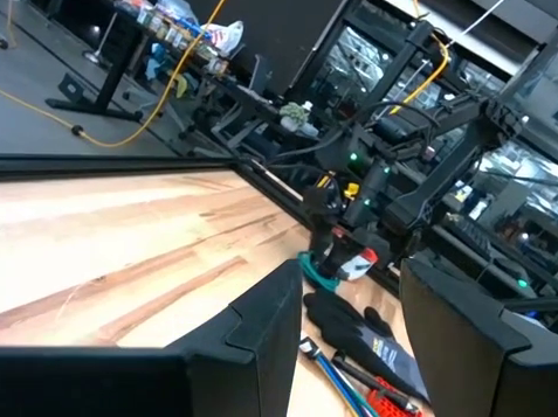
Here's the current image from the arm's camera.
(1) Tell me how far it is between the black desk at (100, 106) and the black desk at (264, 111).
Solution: 1.558 m
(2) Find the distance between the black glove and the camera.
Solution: 0.497 m
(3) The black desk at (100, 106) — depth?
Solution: 2.835 m
